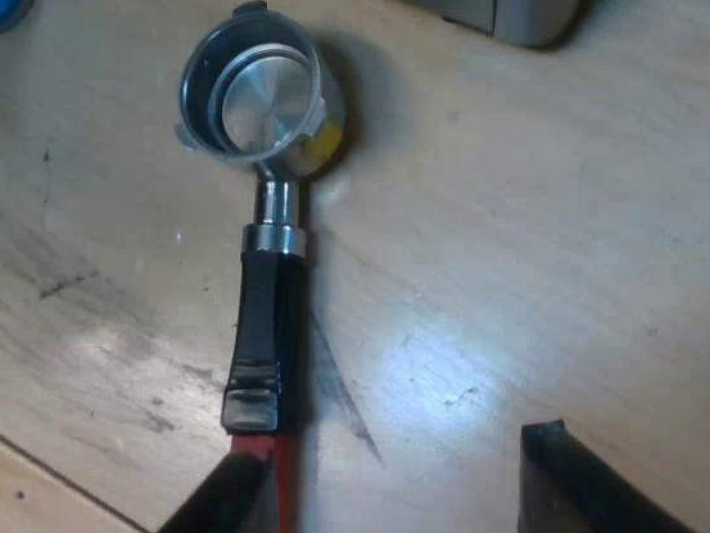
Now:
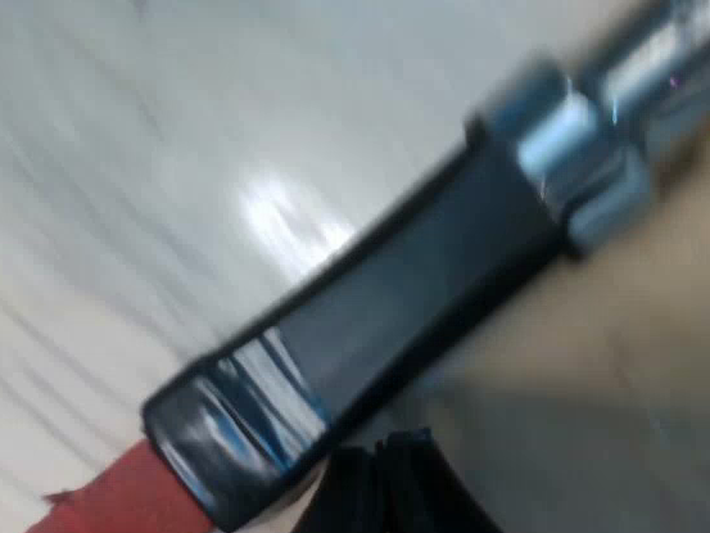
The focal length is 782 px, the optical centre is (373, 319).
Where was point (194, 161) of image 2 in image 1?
[57, 209]
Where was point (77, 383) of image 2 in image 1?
out of view
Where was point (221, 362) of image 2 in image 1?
moved
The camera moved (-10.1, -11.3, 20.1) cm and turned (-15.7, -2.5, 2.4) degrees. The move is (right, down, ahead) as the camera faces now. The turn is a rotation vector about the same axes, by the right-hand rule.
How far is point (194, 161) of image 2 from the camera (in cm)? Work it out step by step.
In image 1: (57, 209)
Lens distortion: small
With the camera's turn undone = (57, 209) rotated by (15.7, 2.5, -2.4) degrees = (64, -6)
Parallax in y = -6 - 161 = -167 px
Pixels from centre = -6 - 319 = -325 px
Depth = (focal length × move down - pixels from centre × move ahead) / parallax = (782 × (-11.3) - (-325) × 20.1) / (-167) = (-8836.6 - (-6532.5)) / (-167) = -2304.1 / (-167) = 13.8 cm
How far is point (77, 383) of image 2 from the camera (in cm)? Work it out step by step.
In image 1: out of view, so can't triangulate
Estimated depth ≈ 15.7 cm
